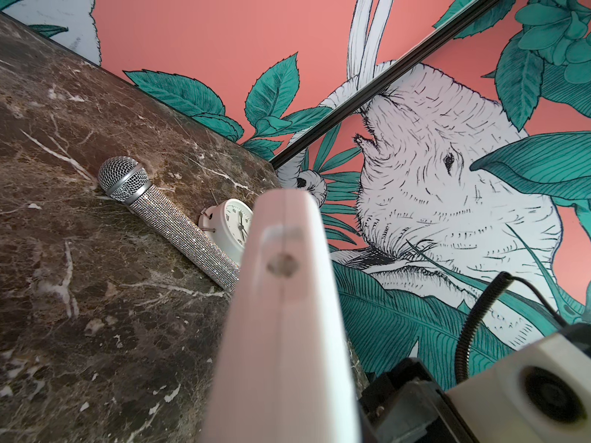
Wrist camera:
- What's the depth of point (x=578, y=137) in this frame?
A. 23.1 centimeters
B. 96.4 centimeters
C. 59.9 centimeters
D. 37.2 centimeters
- C
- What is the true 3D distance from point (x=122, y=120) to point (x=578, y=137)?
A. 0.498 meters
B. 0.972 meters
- B
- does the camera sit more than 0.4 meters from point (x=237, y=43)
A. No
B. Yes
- B
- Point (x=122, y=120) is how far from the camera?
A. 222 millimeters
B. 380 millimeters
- B
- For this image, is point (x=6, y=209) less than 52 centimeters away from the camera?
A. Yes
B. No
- A
